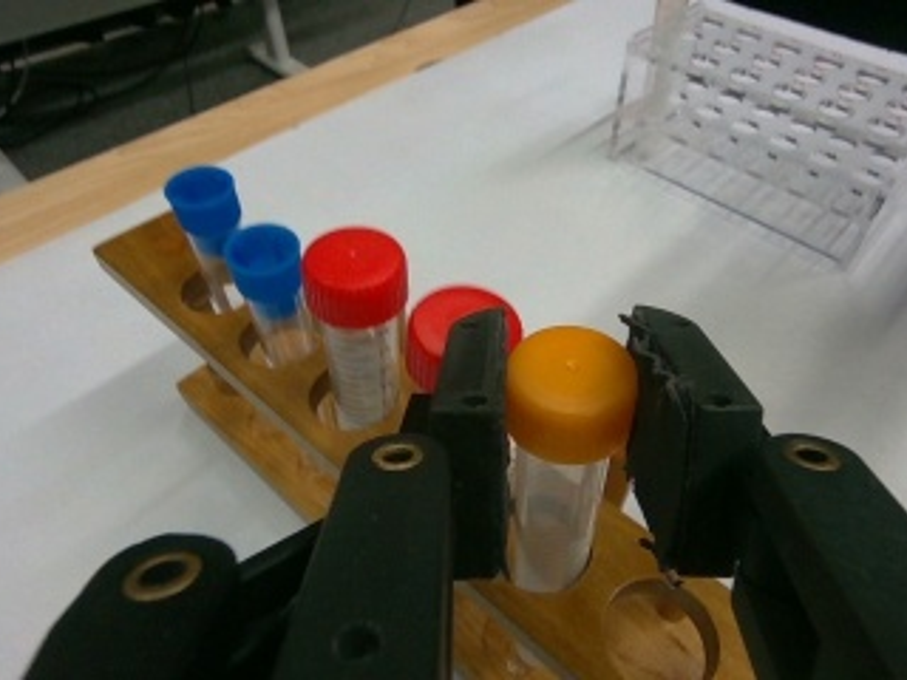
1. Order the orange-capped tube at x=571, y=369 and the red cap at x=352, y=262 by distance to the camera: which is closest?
The orange-capped tube
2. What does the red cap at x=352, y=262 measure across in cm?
2.0 cm
